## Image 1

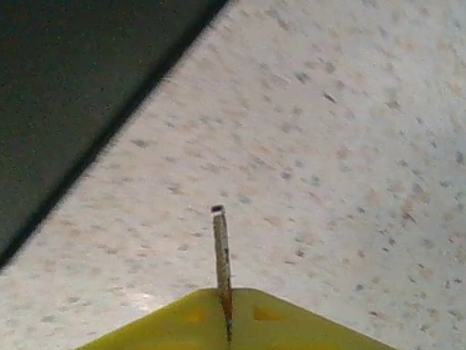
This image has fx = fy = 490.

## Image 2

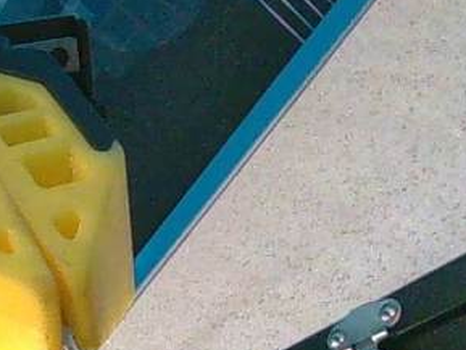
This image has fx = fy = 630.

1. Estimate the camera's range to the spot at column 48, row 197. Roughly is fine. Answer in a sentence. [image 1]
I'd estimate 8 inches.
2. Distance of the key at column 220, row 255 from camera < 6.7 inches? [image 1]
yes
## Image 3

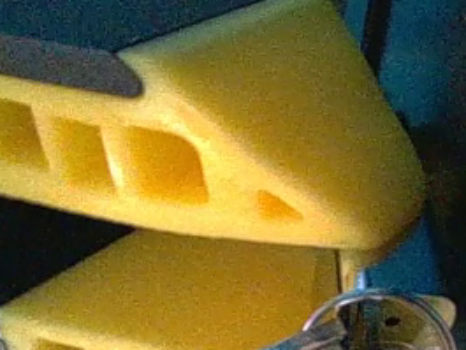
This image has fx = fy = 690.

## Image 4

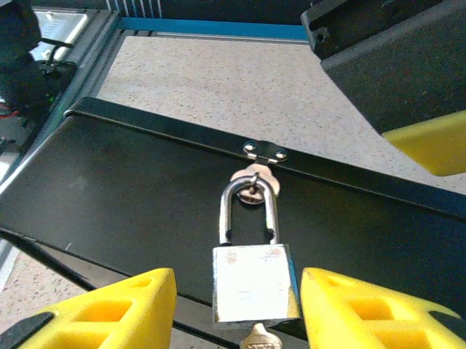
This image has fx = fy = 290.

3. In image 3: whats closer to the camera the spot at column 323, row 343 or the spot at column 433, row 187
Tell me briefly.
Should be the spot at column 323, row 343.
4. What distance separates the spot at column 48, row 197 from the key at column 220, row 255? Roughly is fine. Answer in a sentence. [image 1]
It's about 6 inches.
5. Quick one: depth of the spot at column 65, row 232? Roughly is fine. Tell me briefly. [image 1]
8 inches, roughly.
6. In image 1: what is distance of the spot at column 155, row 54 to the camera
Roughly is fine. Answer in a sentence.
Its depth is about 7 inches.
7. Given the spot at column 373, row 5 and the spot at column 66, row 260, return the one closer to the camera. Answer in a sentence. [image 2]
The spot at column 66, row 260 is nearer.
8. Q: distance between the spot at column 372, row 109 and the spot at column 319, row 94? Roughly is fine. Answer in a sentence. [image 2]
The distance is about 4 inches.
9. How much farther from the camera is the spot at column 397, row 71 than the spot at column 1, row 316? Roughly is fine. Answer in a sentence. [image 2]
That's about 20 inches.
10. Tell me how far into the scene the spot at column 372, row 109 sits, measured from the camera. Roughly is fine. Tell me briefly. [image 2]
Around 23 inches.
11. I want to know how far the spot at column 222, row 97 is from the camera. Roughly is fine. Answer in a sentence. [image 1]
It's roughly 7 inches from the lens.
